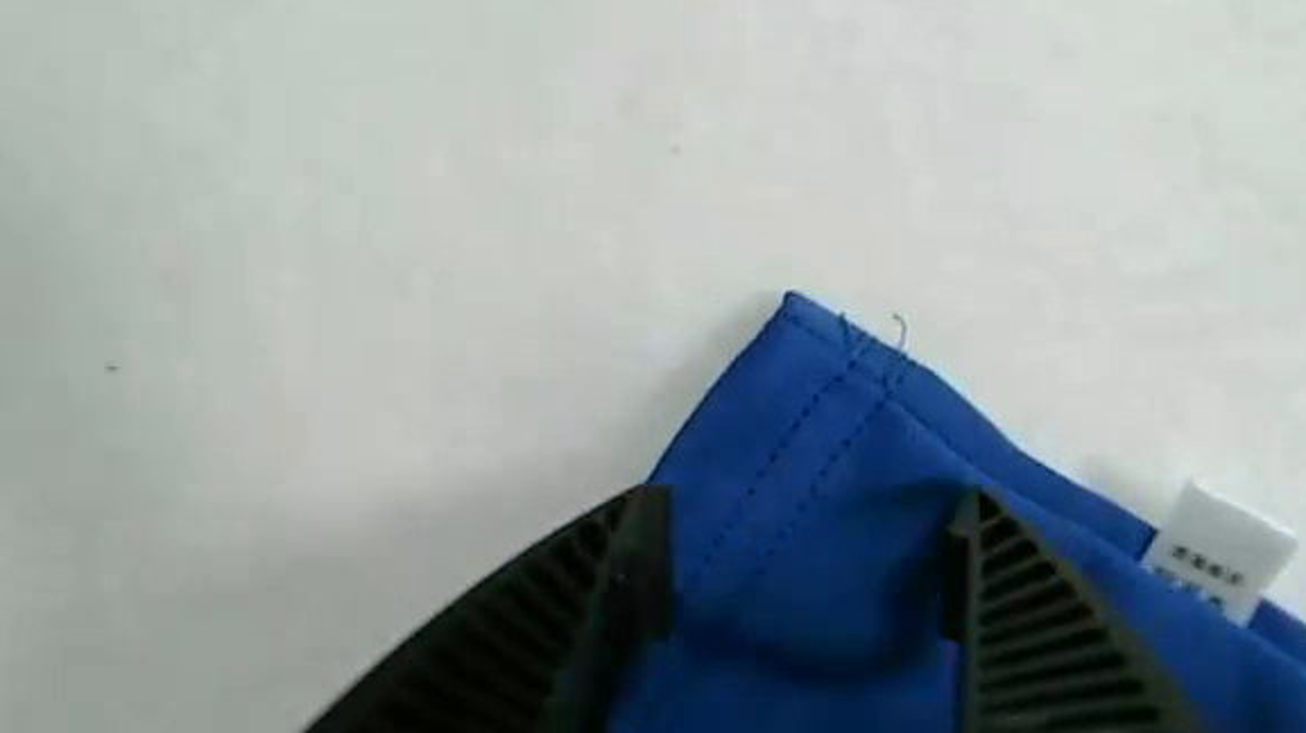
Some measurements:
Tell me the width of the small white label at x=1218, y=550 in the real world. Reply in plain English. 16 mm or so.
